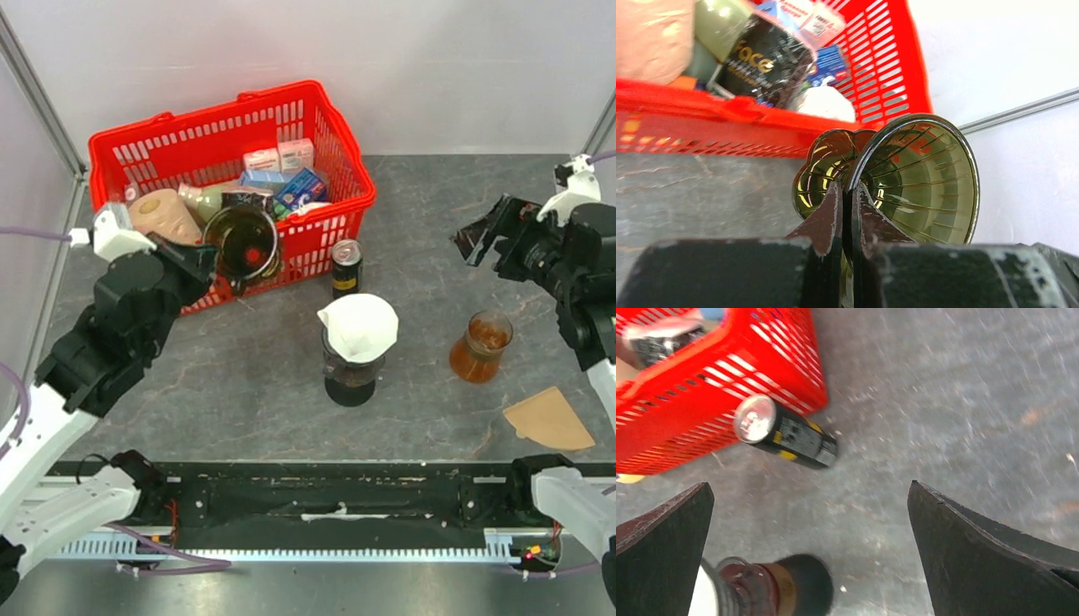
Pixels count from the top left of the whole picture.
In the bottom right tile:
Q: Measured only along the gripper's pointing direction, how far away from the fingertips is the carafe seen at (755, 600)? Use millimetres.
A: 17 mm.
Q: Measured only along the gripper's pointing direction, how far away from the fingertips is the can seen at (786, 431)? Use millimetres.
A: 178 mm.
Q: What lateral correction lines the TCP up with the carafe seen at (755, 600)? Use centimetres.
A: Left: 5.1 cm.
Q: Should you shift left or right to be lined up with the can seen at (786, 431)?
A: Left.
